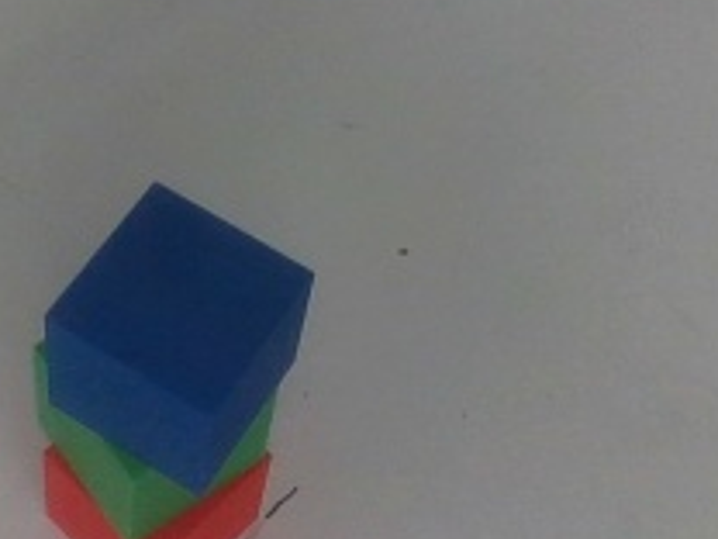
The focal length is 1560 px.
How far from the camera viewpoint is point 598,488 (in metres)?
0.55

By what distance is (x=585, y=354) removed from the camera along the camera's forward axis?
1.902 feet

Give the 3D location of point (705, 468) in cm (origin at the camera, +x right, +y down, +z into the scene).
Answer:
(12.1, 6.9, 55.9)

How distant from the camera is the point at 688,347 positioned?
585 mm

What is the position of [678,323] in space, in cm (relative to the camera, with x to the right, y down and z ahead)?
(11.9, 2.0, 59.1)

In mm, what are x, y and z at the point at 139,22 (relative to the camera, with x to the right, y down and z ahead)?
(-92, -103, 645)

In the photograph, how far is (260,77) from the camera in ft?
2.09

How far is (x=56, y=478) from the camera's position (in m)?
0.49

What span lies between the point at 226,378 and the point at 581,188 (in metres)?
0.27

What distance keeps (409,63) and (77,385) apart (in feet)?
0.92

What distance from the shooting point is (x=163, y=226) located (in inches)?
16.01

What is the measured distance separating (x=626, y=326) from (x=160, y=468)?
227mm

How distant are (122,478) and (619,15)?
34.3 centimetres

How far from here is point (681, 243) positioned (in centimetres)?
61.0

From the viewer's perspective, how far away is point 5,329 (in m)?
0.56

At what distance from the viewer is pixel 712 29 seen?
0.67 meters
